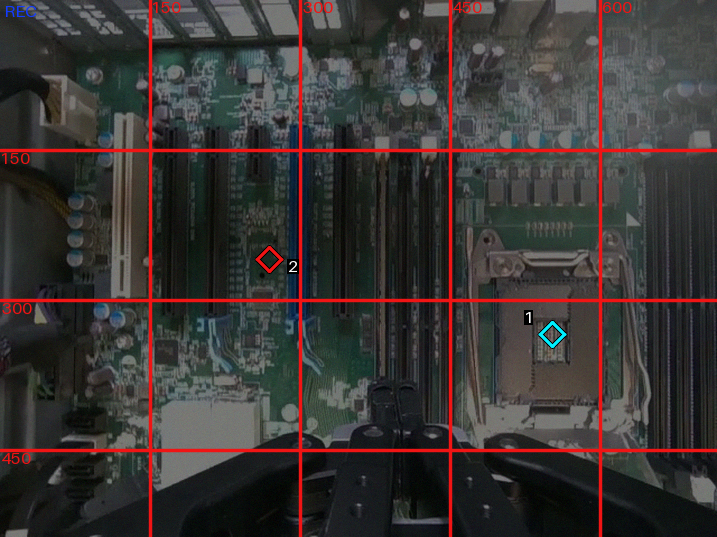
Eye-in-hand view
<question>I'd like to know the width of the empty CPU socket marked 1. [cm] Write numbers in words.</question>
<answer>Five centimetres.</answer>
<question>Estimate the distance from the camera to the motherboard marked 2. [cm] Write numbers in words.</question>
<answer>Twenty-one centimetres.</answer>
